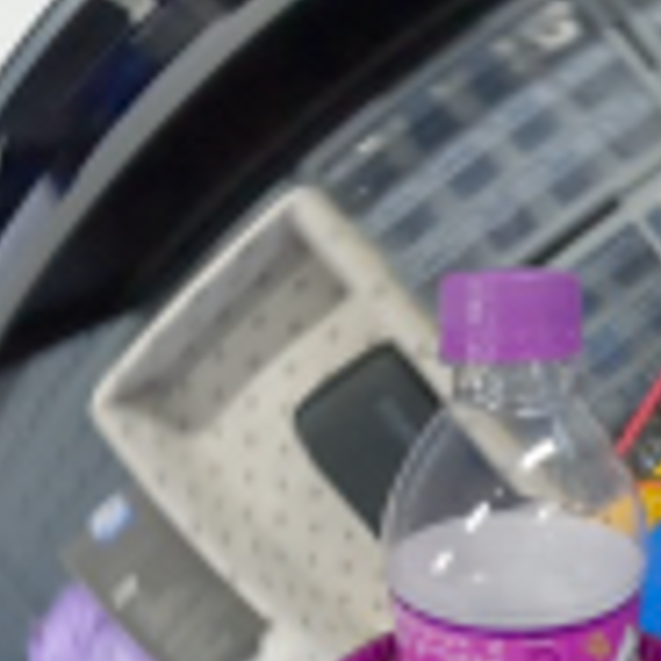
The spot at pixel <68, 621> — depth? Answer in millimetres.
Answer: Roughly 583 mm.
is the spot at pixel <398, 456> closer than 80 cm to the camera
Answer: yes
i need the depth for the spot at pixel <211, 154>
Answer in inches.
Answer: Estimated at 20.7 in.
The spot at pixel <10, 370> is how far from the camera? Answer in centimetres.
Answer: The depth is 53.2 cm.
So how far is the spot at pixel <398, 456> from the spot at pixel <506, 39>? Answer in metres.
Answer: Close to 0.329 m.
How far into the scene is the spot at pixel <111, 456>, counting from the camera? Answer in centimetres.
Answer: Roughly 80.5 cm.
